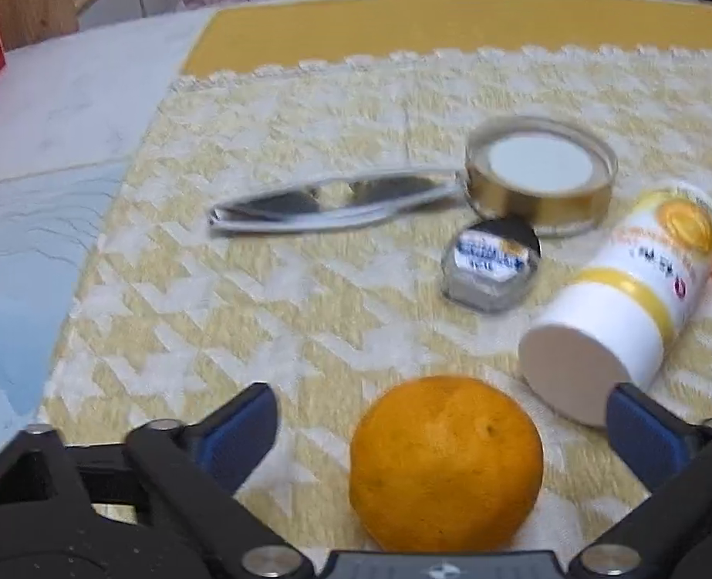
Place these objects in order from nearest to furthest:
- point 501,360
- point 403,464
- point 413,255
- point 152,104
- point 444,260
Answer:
1. point 403,464
2. point 501,360
3. point 444,260
4. point 413,255
5. point 152,104

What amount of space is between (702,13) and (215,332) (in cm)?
62.0

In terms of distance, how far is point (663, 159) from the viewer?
1.004ft

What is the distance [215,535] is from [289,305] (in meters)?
0.177

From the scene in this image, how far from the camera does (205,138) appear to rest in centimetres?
35.4

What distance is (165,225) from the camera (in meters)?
0.292

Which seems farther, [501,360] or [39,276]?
[39,276]

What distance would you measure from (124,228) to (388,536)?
22.3 centimetres

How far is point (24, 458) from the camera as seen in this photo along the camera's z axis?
8.4cm

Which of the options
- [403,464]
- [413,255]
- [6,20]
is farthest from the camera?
[6,20]

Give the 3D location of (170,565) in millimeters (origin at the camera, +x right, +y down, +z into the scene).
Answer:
(-23, 33, 61)

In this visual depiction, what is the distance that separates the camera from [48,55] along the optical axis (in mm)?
534

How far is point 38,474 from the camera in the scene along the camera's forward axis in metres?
0.086

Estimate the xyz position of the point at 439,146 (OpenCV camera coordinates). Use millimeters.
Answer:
(47, -83, 325)

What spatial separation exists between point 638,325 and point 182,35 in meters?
0.502

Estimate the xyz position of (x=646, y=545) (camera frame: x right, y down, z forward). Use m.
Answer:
(0.034, 0.033, 0.060)

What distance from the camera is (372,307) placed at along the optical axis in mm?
240

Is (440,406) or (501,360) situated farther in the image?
(501,360)

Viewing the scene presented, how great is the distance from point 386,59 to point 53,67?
1.144ft

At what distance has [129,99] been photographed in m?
0.415

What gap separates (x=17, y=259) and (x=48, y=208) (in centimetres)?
4.7

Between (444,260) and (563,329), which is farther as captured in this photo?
(444,260)

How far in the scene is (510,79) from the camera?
389mm
